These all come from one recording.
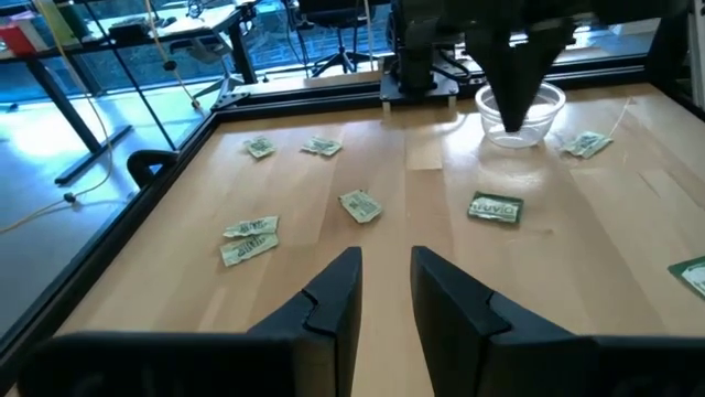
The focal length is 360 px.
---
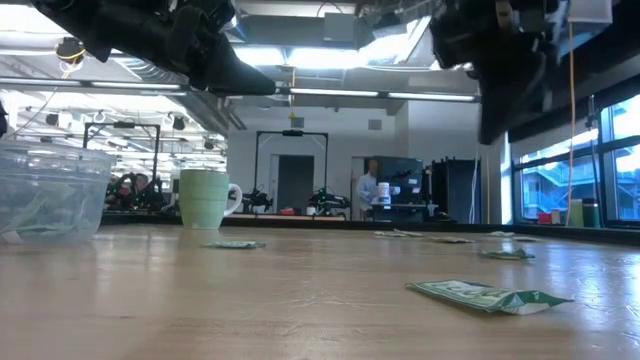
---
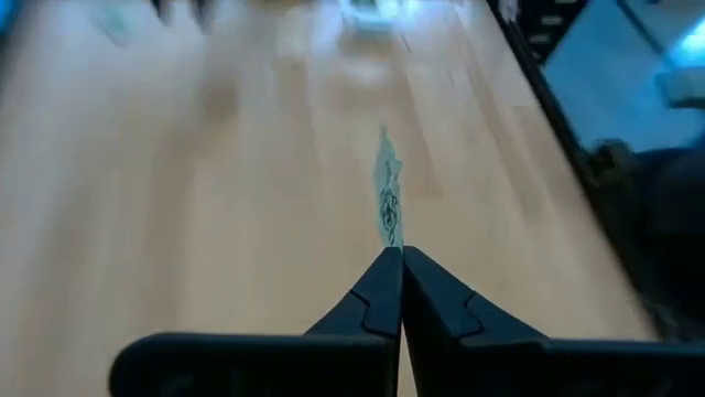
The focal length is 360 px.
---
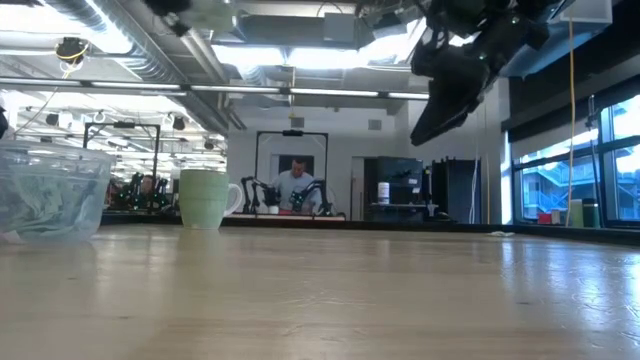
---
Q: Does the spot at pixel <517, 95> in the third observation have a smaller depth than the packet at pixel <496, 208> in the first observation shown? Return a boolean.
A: false
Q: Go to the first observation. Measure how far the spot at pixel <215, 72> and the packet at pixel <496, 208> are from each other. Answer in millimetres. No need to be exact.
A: 3286 mm
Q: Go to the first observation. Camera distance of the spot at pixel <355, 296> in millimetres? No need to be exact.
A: 72 mm
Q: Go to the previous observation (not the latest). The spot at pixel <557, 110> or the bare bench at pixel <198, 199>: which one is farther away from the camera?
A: the spot at pixel <557, 110>
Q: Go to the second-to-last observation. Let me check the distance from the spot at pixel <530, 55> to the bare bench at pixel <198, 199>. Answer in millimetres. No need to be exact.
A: 533 mm
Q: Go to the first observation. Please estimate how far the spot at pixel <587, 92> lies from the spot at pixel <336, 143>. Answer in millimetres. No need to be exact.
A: 402 mm
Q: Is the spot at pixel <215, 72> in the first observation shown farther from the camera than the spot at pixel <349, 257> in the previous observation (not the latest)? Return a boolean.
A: true
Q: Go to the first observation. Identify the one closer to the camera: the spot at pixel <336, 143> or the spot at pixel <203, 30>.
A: the spot at pixel <336, 143>
